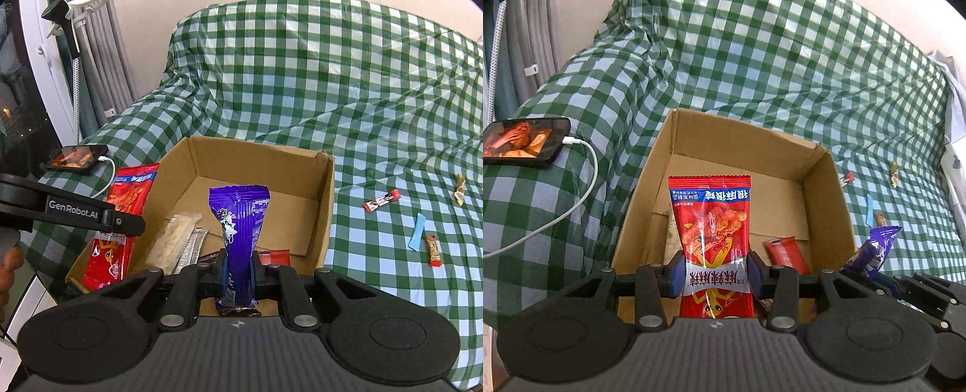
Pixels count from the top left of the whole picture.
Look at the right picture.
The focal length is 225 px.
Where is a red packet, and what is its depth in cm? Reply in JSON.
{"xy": [714, 229], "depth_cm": 15.4}
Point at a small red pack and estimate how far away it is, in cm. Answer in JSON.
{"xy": [786, 256], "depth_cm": 33.0}
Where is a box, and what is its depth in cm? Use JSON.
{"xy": [826, 193], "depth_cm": 34.6}
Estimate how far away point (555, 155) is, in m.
0.203
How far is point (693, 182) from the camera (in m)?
0.162
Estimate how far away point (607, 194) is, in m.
0.333
